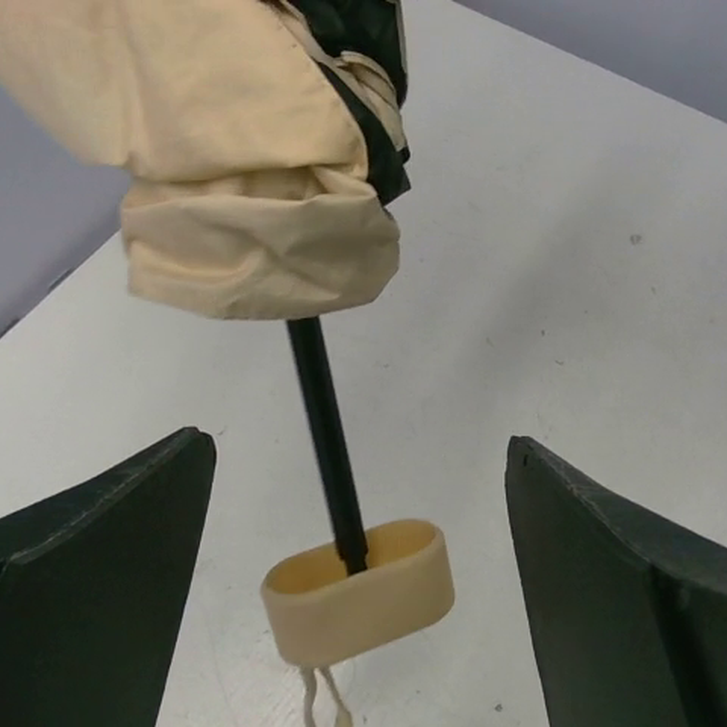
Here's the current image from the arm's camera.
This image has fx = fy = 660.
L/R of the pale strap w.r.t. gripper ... Left
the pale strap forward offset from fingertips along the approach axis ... 2.5 centimeters
